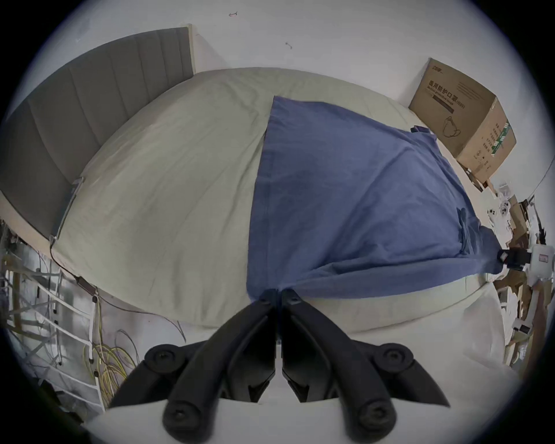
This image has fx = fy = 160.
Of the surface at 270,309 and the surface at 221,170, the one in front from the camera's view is the surface at 270,309.
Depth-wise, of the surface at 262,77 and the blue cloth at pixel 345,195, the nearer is the blue cloth at pixel 345,195.
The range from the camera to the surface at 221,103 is 14 in.
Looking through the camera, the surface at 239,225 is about 7 in away.
